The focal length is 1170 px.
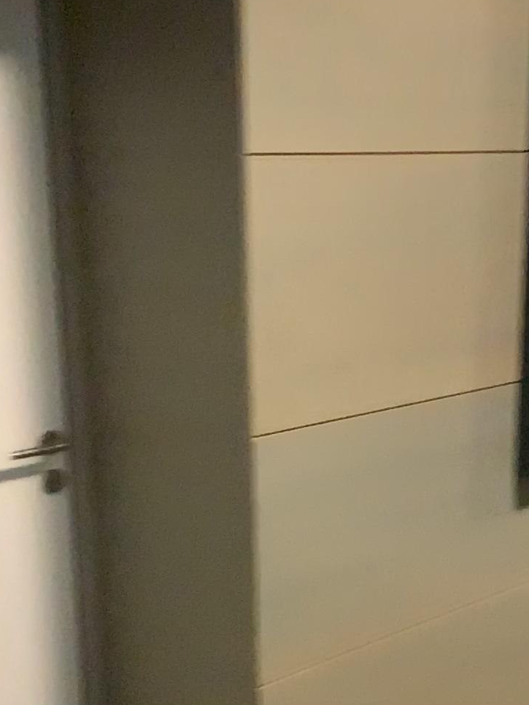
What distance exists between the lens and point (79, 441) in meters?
2.44

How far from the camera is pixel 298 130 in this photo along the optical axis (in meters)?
2.14

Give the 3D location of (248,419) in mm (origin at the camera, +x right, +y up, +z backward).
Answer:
(-30, -128, -2204)

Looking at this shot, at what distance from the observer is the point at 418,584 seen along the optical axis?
2.51 meters

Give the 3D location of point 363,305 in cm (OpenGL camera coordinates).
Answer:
(20, 9, -231)

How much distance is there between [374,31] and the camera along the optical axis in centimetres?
226

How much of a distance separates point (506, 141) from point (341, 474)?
78 centimetres

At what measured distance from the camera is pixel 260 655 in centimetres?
224

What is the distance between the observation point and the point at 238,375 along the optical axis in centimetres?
220

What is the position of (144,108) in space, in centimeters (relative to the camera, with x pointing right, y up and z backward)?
(-23, 47, -231)

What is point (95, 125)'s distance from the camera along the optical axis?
2.34 metres

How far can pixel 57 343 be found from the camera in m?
2.42

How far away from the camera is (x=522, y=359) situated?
8.53 ft

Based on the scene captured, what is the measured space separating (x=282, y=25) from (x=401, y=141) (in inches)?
13.4
